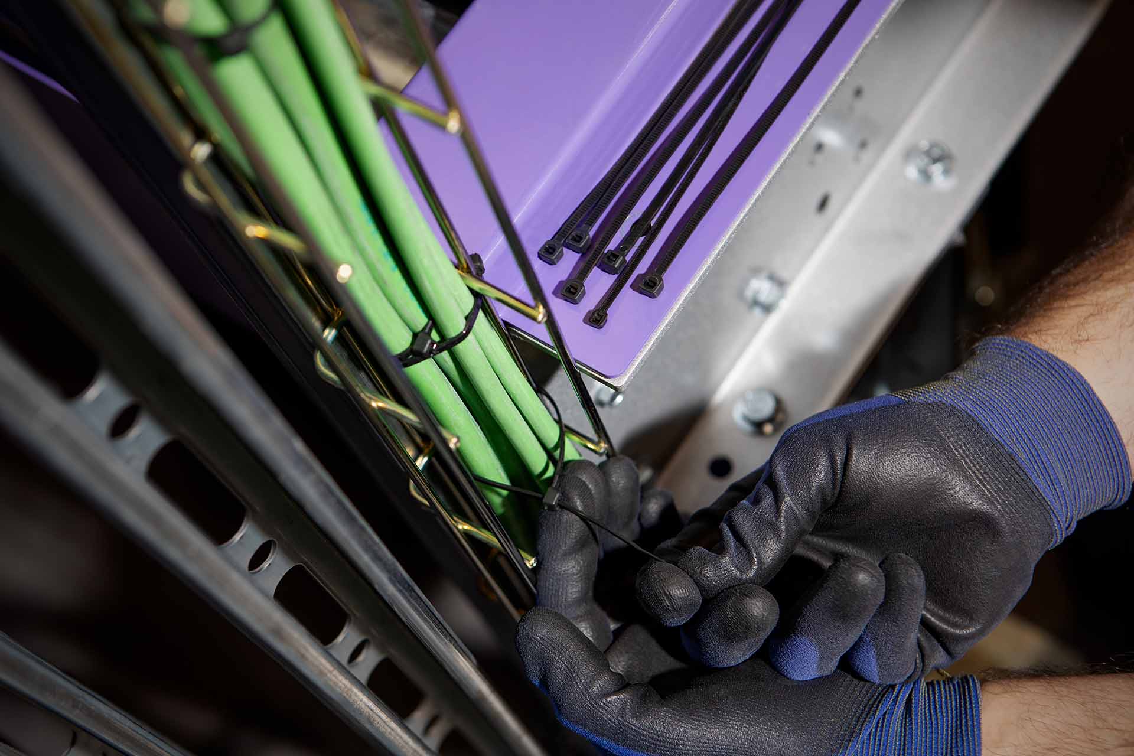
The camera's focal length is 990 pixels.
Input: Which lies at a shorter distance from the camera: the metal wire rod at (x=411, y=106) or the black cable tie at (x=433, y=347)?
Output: The metal wire rod
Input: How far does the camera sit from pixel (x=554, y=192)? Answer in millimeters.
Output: 492 millimeters
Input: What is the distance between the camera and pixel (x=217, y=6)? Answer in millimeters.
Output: 305 millimeters
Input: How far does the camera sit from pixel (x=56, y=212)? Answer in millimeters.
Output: 269 millimeters
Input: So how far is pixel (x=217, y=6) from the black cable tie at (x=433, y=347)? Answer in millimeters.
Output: 157 millimeters
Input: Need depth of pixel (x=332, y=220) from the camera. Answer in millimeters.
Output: 356 millimeters
